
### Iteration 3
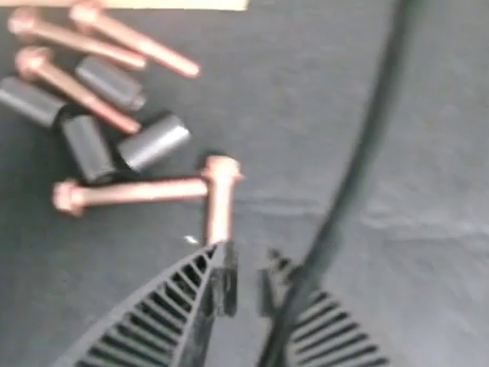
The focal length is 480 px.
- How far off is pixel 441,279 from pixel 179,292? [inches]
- About 6.8 inches.
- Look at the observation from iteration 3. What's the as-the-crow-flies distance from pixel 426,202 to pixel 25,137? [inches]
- About 8.5 inches.
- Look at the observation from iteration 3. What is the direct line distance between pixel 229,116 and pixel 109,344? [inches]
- About 7.0 inches.

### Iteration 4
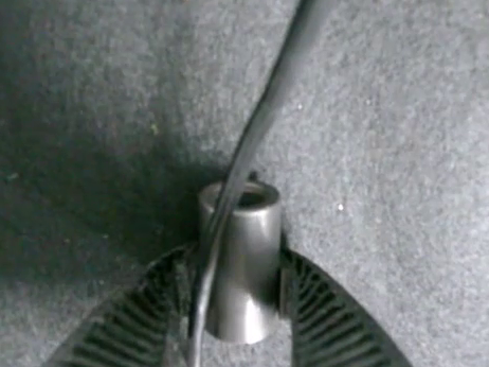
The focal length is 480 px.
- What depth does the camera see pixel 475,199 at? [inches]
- About 4.3 inches.
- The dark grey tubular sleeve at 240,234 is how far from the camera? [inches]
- About 4.1 inches.
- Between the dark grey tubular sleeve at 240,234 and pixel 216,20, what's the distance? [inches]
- About 1.8 inches.

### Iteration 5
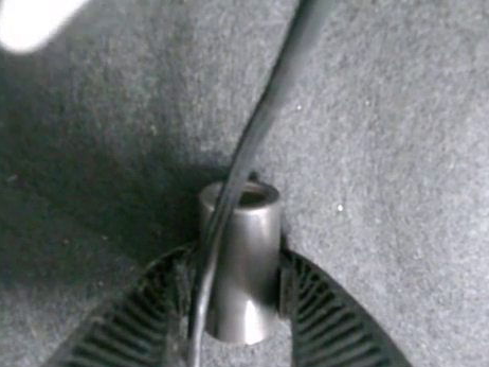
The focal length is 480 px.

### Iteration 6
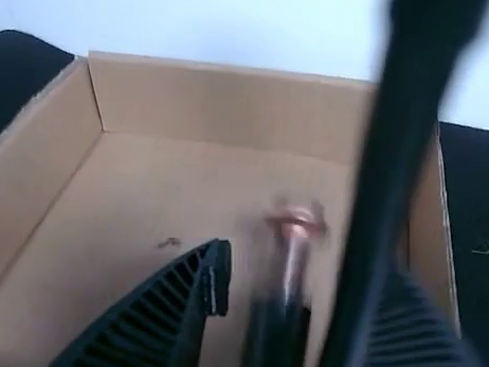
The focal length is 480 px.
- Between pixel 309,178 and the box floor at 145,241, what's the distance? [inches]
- About 2.6 inches.
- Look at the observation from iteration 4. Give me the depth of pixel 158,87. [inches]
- About 4.1 inches.
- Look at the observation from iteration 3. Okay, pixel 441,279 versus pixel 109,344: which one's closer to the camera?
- Pixel 109,344.
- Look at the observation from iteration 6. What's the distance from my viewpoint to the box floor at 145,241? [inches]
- About 6.7 inches.
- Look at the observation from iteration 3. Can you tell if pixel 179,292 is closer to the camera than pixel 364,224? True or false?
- True.
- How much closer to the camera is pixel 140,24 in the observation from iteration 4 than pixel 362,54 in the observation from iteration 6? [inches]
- 4.4 inches.
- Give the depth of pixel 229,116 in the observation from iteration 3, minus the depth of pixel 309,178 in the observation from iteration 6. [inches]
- 2.7 inches.
